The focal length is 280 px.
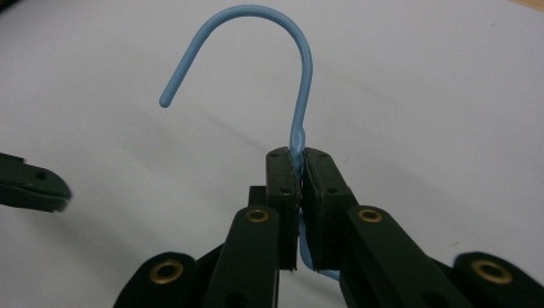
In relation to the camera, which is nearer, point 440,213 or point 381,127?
point 440,213

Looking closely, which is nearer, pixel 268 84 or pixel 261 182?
pixel 261 182

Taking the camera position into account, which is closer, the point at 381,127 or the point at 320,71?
the point at 381,127

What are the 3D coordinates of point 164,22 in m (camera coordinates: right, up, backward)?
(-0.091, 0.111, -0.236)

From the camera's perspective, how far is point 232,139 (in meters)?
0.186

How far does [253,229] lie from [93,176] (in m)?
0.159

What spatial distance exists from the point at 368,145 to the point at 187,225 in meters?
0.122

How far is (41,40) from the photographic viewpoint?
0.757 ft

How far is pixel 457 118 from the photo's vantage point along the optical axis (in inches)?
7.34

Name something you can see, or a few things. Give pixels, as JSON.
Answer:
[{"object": "hook", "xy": [282, 16]}]

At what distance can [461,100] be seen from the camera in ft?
0.631

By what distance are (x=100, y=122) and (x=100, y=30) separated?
0.310 feet

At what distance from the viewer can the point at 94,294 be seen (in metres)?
0.149

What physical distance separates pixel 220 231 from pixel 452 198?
0.452ft

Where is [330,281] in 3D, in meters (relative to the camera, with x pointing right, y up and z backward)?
(0.031, -0.068, -0.147)

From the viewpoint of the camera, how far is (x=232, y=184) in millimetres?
172

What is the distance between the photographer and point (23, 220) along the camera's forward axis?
167 mm

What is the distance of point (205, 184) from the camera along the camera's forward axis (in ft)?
0.567
